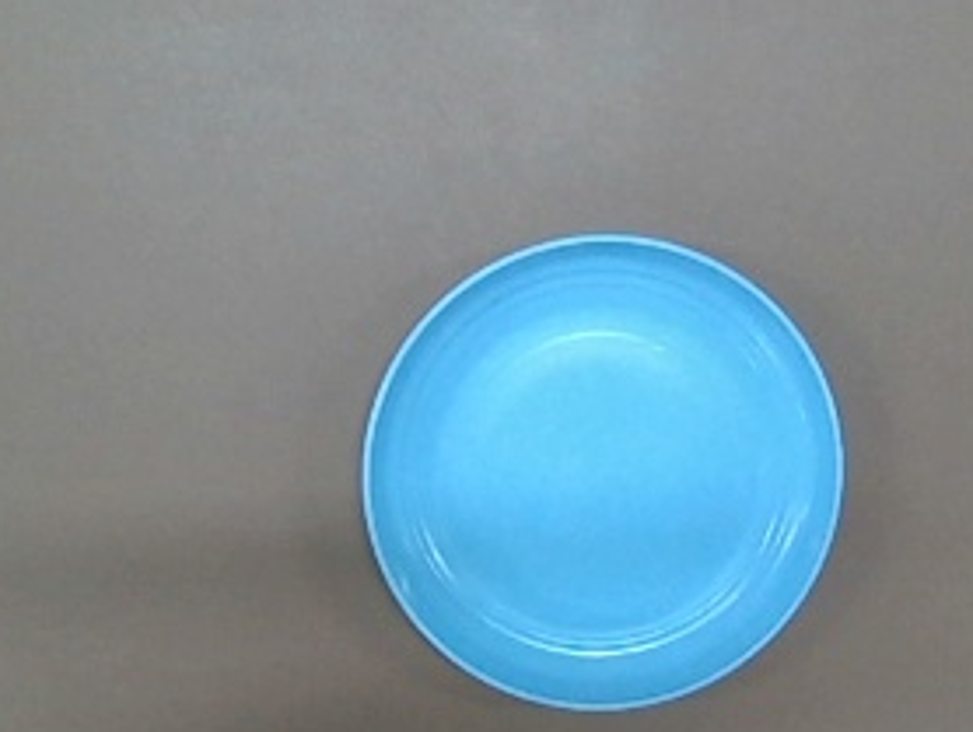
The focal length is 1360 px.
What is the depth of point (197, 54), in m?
0.539
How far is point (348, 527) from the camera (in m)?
0.578
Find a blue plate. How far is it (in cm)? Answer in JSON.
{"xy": [603, 471], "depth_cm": 57.5}
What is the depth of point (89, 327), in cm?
55.7
